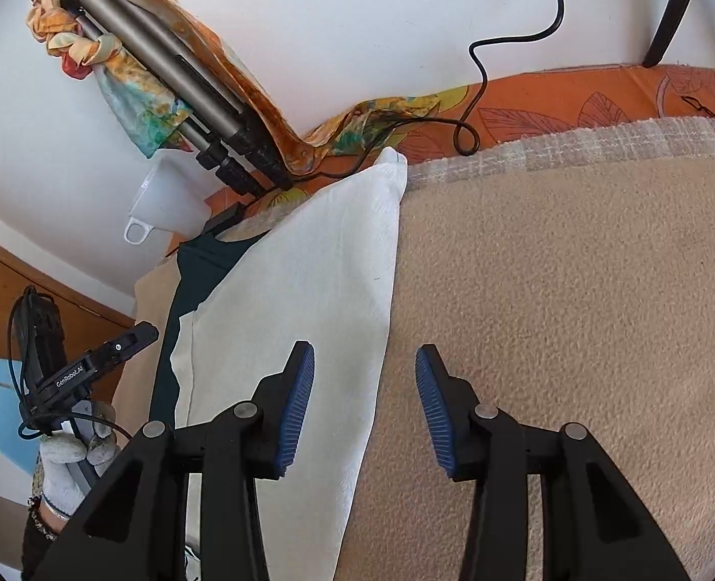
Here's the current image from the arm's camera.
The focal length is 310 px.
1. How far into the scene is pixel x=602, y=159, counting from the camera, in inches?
4.6 inches or so.
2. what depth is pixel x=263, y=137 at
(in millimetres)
Around 227 millimetres.
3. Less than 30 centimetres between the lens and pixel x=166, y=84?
yes
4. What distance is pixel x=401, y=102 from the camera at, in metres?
Depth: 0.217 metres.
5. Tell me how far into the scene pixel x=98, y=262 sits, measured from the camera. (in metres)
It's about 0.878 metres away.
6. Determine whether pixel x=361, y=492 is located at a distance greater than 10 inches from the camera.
no
